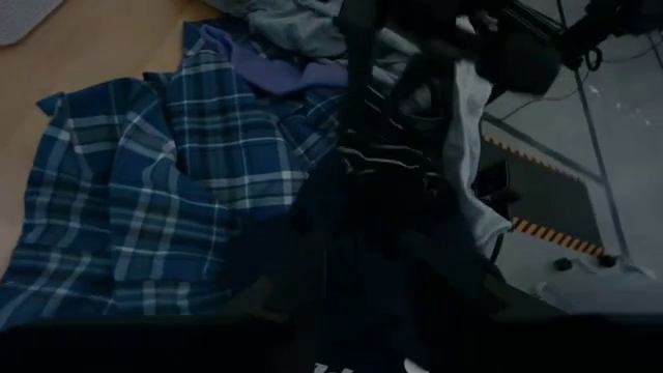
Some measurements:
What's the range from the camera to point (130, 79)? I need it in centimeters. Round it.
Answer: 23
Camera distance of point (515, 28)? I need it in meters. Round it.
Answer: 0.64
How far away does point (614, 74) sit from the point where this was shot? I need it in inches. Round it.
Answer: 129
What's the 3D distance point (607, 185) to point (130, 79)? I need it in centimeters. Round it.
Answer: 293
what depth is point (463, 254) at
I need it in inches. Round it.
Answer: 10
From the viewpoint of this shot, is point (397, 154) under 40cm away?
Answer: yes
